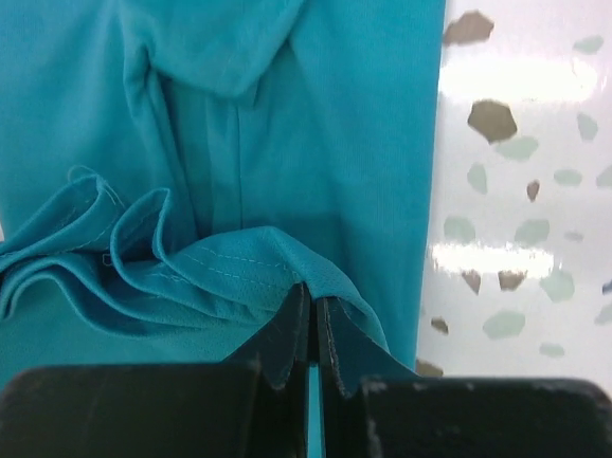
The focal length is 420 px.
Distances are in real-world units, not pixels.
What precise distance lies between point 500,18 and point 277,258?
0.129 meters

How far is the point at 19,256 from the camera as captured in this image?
0.547 feet

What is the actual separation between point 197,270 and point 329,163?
0.231 feet

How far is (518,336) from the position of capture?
198 millimetres

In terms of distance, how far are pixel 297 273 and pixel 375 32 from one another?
0.331 feet

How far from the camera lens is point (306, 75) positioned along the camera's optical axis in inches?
6.79

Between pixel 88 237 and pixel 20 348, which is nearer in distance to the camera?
pixel 88 237

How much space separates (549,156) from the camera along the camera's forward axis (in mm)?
175

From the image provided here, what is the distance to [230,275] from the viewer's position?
0.156 m

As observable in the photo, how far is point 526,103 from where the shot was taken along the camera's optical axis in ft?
0.560

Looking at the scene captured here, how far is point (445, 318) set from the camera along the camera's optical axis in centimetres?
20.2

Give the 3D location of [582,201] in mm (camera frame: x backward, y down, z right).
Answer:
(-177, -12, 121)

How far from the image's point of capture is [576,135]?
0.171 metres

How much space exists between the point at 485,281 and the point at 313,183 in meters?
0.094

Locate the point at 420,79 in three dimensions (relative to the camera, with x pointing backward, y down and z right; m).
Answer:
(-0.168, -0.060, 0.046)

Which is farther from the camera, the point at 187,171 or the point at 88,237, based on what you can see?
the point at 187,171

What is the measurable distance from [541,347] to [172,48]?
21.5 cm

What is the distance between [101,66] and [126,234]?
0.254ft

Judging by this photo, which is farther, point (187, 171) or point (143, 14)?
point (187, 171)

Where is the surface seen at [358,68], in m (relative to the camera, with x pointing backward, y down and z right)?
(-0.170, -0.065, 0.021)

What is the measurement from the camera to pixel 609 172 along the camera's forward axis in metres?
0.172
